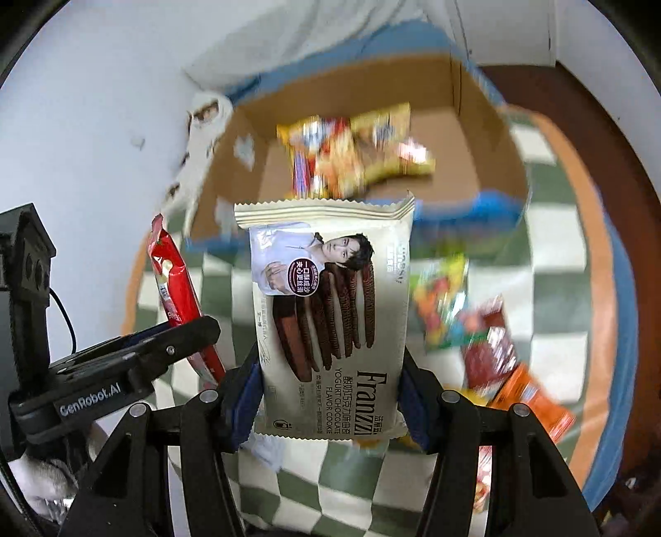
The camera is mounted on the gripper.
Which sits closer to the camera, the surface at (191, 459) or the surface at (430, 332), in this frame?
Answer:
The surface at (191, 459) is closest.
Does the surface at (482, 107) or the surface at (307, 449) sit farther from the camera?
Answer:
The surface at (307, 449), by depth.
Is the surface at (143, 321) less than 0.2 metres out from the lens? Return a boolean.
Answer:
false
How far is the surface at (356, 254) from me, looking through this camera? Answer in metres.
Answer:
Roughly 0.086 metres.
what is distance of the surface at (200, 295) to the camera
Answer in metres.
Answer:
0.382 metres.
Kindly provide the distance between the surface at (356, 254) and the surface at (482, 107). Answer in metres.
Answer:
About 0.252 metres, straight-line.
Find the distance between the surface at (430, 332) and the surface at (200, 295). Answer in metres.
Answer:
Approximately 0.346 metres.
